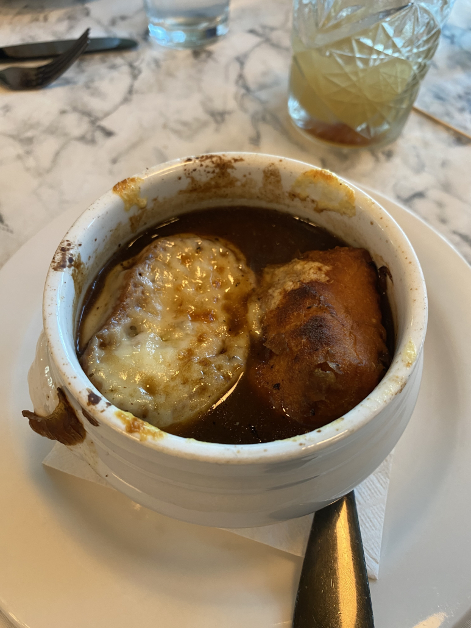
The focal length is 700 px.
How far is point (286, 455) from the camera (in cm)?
18.6
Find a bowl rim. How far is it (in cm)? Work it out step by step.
Position in the image: (256, 449)
Edges: (49, 352), (423, 342)
Size in pixels = √((423 − 49)² + (352 − 342)²) = 374 px
Actual size ≈ 10.6 cm
Distance from the camera = focal length × actual size / size in pixels = 700 × 10.6 / 374 = 19.8 cm
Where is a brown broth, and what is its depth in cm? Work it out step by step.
Position in the image: (258, 252)
Edges: (238, 206), (240, 442)
Size in pixels = √((240 − 238)² + (442 − 206)²) = 236 px
Actual size ≈ 8.9 cm
Distance from the camera = focal length × actual size / size in pixels = 700 × 8.9 / 236 = 26.4 cm
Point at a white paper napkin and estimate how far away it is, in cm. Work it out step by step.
Position in the image: (281, 530)
Edges: (42, 463), (382, 528)
Size in pixels = √((382 − 42)² + (528 − 463)²) = 346 px
Actual size ≈ 11.4 cm
Distance from the camera = focal length × actual size / size in pixels = 700 × 11.4 / 346 = 23.1 cm
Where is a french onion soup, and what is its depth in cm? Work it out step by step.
Position in the image: (236, 327)
Edges: (80, 330), (391, 325)
Size in pixels = √((391 − 80)² + (330 − 325)²) = 311 px
Actual size ≈ 10.5 cm
Distance from the camera = focal length × actual size / size in pixels = 700 × 10.5 / 311 = 23.6 cm
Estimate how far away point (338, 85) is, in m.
0.334
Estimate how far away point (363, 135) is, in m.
0.359
